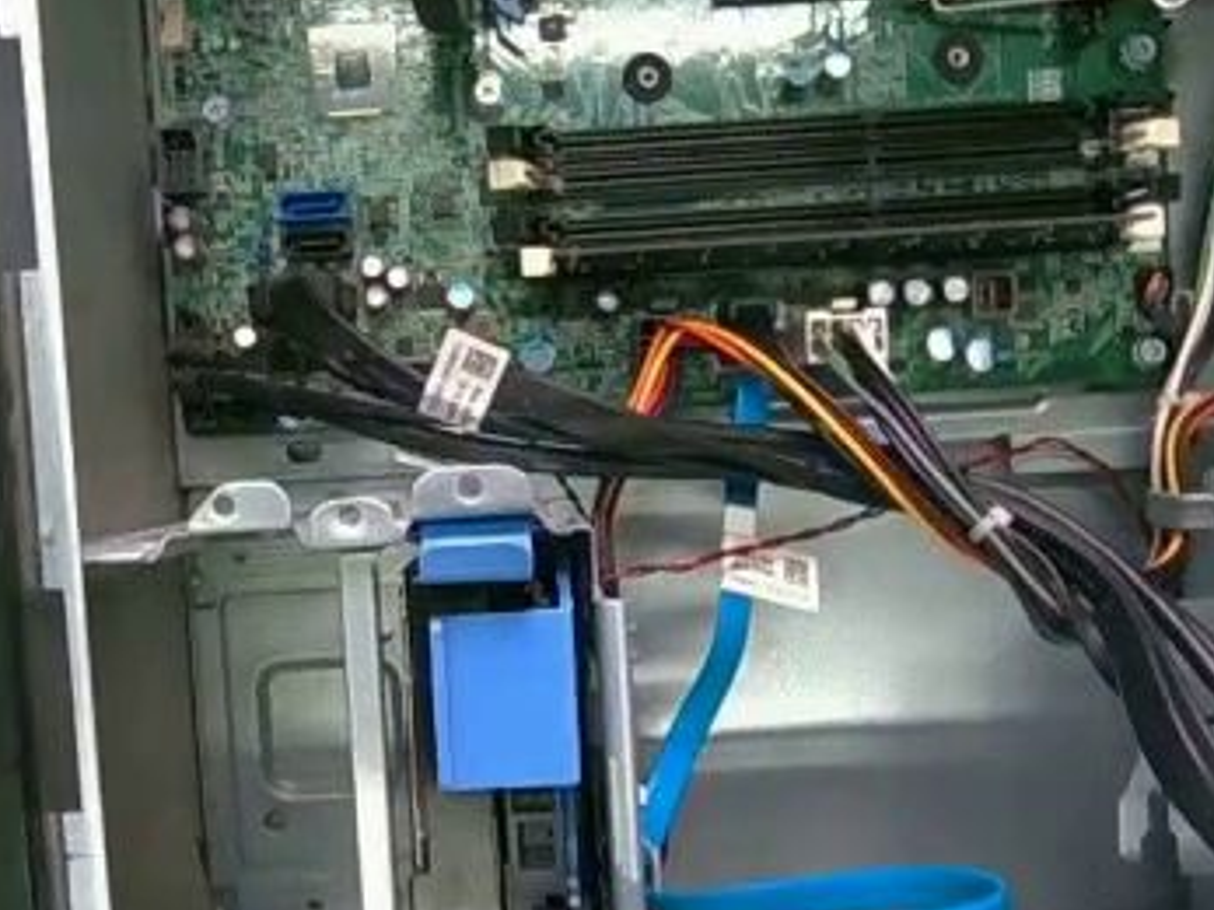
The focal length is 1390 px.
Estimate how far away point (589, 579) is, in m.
0.22
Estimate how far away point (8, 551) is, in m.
0.19
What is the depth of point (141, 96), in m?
0.33
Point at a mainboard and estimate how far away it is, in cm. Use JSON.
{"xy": [680, 89], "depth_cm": 33.7}
